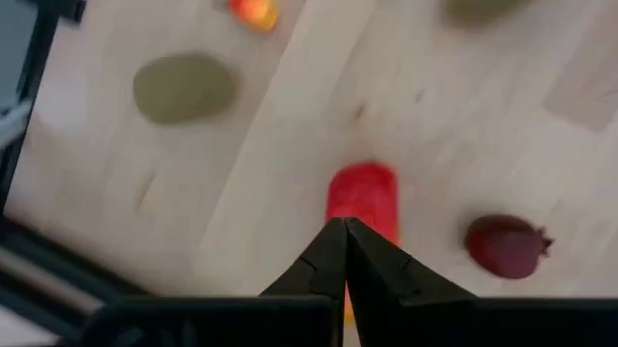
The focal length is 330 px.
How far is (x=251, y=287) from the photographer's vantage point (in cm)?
27.7

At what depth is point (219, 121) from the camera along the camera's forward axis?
26.1cm

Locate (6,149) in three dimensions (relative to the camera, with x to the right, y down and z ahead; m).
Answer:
(-0.269, -0.021, 0.285)

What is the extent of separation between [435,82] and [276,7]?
5.18 inches

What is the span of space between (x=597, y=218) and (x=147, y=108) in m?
0.334

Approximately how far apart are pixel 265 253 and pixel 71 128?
201 mm

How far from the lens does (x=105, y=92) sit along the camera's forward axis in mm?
270

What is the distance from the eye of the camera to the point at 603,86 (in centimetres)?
22.1

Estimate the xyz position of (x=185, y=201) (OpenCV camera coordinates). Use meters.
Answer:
(-0.105, 0.024, 0.274)

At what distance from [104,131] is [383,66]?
0.238 m

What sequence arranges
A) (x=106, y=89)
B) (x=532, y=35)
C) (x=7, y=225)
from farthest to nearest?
(x=7, y=225), (x=106, y=89), (x=532, y=35)

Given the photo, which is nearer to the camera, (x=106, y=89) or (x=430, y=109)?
(x=430, y=109)

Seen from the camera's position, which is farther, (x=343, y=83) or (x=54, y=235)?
(x=54, y=235)

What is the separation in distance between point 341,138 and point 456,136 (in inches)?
3.37

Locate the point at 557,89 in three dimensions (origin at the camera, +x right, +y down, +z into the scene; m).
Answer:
(0.177, -0.060, 0.225)

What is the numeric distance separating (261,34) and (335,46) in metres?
0.058

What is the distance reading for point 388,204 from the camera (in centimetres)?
21.4

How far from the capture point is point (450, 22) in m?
0.229

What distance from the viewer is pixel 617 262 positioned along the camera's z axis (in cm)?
23.6

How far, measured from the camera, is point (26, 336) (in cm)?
29.9

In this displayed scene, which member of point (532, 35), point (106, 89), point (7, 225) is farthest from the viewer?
point (7, 225)

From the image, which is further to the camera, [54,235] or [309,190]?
[54,235]

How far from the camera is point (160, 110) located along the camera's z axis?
22.3cm
